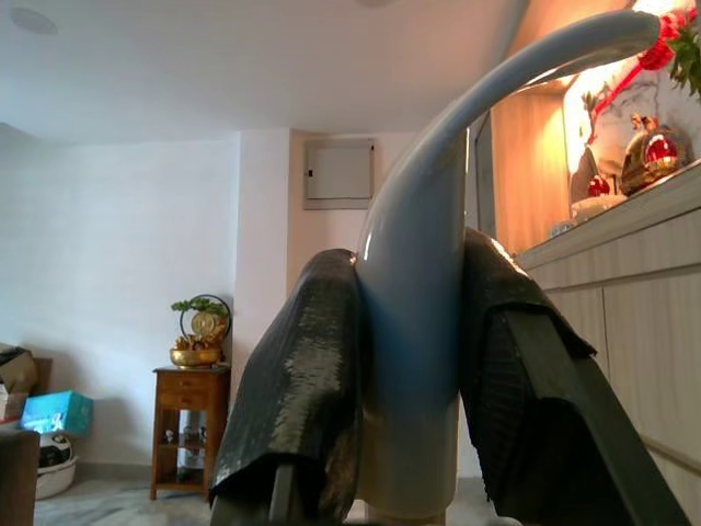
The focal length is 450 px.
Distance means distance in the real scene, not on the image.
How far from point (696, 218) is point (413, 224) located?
861mm

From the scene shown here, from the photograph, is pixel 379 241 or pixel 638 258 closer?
pixel 379 241

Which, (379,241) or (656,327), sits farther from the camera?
(656,327)

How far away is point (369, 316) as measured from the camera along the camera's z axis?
0.264ft

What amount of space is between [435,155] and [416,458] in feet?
0.19

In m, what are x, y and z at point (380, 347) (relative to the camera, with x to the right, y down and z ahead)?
(0.006, 0.017, 0.080)

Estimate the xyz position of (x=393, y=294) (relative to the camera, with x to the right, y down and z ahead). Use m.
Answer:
(0.008, 0.007, 0.077)

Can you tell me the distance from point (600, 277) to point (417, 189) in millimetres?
1064

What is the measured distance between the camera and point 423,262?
76mm

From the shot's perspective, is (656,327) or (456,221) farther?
(656,327)

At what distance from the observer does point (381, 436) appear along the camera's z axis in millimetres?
84

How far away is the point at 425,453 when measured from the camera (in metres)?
0.09

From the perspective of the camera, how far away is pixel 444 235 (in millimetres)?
76

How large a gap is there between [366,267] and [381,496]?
46 millimetres

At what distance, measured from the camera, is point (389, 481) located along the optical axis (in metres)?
0.09

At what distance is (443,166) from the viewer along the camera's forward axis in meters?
0.07

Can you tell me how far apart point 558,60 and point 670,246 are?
2.911ft

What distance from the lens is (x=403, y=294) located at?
0.08m

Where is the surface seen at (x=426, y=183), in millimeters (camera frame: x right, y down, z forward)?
(13, -12, 74)

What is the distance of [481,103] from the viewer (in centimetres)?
6.9

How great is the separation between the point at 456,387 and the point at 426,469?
18 mm
